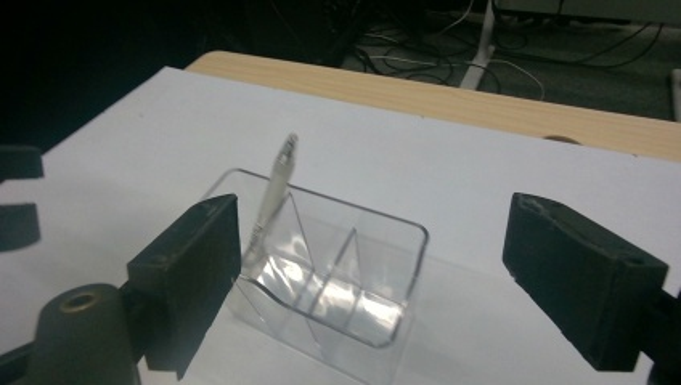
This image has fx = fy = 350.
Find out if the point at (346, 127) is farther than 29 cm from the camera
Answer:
Yes
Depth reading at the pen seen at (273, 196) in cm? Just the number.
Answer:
20.9
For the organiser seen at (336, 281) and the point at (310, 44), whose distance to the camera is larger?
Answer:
point at (310, 44)
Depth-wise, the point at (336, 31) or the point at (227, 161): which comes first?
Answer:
point at (227, 161)
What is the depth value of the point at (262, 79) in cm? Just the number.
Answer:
51.5
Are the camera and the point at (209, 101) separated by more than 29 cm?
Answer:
Yes
